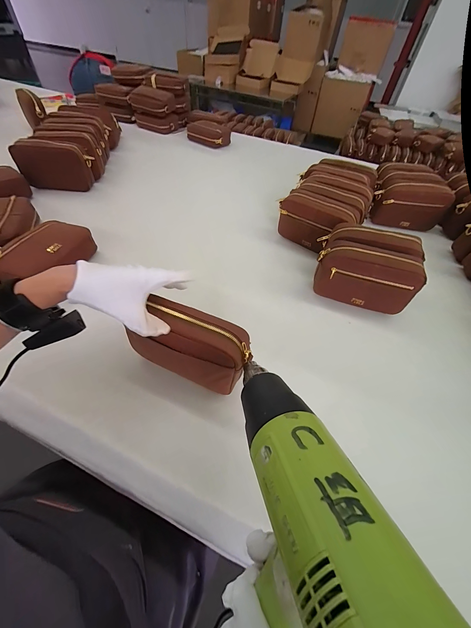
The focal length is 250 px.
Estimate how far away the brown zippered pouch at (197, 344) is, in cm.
37.5
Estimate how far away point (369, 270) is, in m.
0.484
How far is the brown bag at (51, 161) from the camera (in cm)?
76.5
